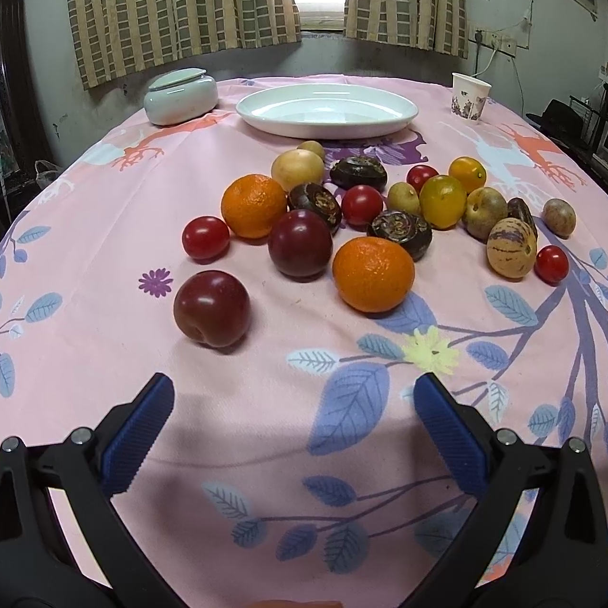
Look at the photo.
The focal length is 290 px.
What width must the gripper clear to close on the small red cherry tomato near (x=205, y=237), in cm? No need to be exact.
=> Best guess: 3 cm.
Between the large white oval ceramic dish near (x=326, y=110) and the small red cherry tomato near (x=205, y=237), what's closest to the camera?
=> The small red cherry tomato sits closer.
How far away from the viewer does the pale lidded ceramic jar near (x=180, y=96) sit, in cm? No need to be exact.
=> 38 cm or so.
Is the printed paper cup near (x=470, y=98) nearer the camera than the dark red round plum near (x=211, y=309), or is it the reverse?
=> The dark red round plum, by the look of it.
